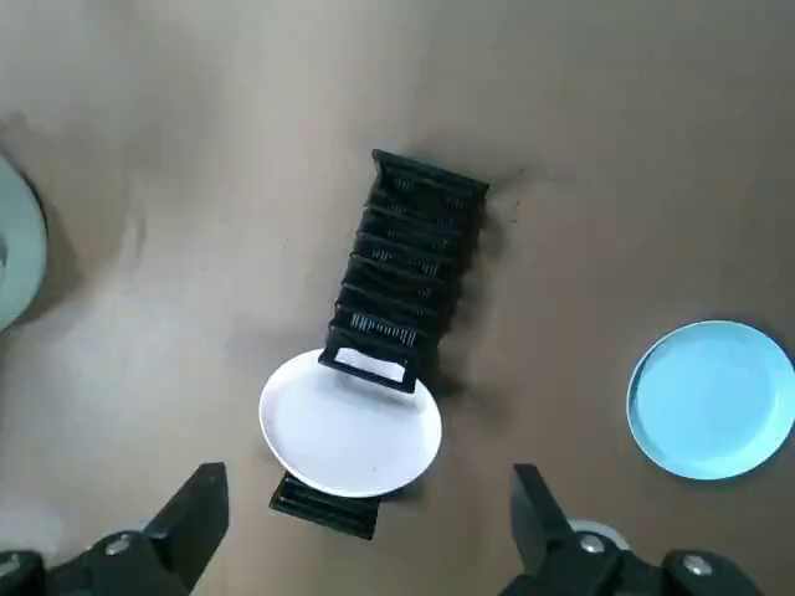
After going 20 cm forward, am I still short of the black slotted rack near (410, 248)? Yes.
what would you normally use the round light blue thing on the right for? it looks like a plate, which is used for serving or eating food.
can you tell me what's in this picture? a black slotted rack with a white plate in it sits on a brownish surface, with a light blue plate to the right, part of a pale green round item at the left edge, and black gripper fingers at the bottom.
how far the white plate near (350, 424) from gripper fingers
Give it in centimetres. 35.3 cm.
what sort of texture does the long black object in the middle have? rows of ridges and slots
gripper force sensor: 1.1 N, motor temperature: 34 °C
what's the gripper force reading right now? 1.1 N
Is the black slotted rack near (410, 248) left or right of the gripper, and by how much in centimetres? 1.9 cm right.
